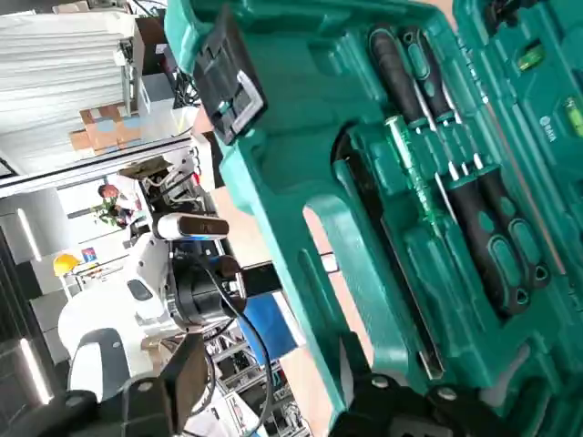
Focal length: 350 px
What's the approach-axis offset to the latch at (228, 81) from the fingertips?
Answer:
13 mm
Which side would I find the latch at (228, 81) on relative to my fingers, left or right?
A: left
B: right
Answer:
A
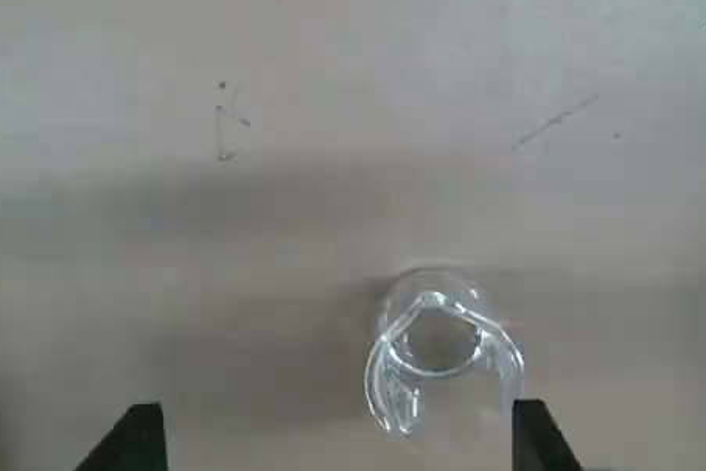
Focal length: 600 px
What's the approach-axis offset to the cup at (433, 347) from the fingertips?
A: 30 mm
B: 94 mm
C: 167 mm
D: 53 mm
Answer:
B
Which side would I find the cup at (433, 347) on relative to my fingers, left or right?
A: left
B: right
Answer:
B
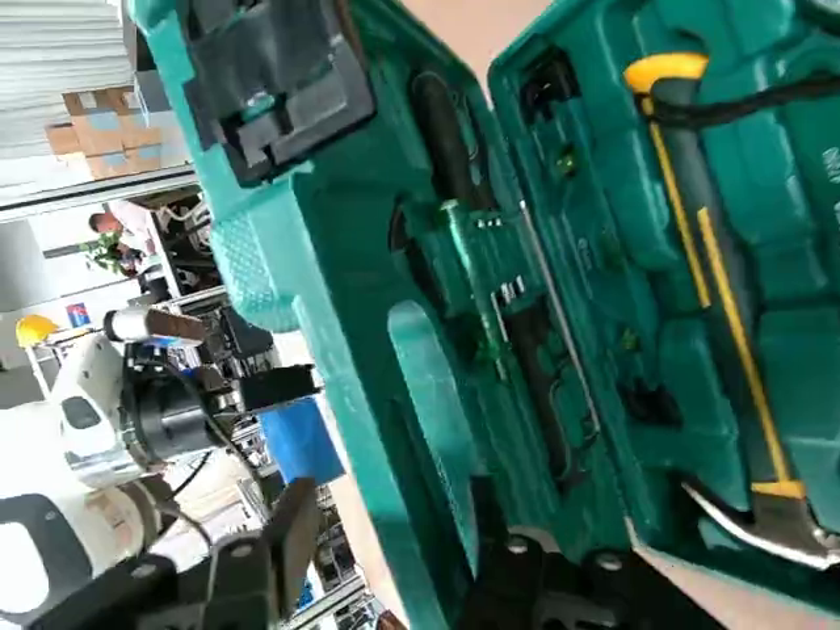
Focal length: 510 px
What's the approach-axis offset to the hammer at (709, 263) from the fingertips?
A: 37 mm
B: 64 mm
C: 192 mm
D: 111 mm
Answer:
D
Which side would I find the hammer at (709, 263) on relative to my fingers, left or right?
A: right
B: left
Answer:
A
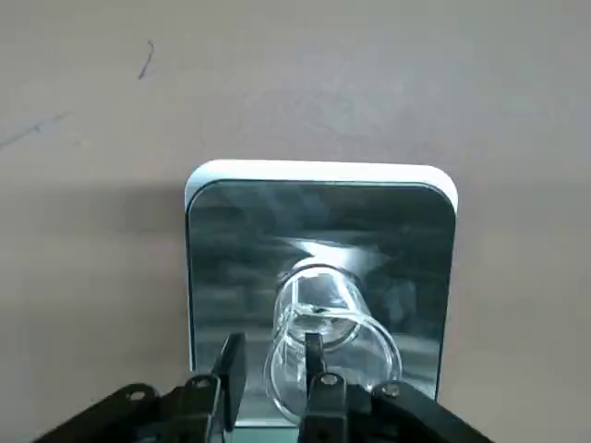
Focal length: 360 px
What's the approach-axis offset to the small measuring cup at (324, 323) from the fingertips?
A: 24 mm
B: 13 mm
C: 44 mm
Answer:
B
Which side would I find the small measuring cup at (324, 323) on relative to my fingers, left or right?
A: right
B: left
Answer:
A
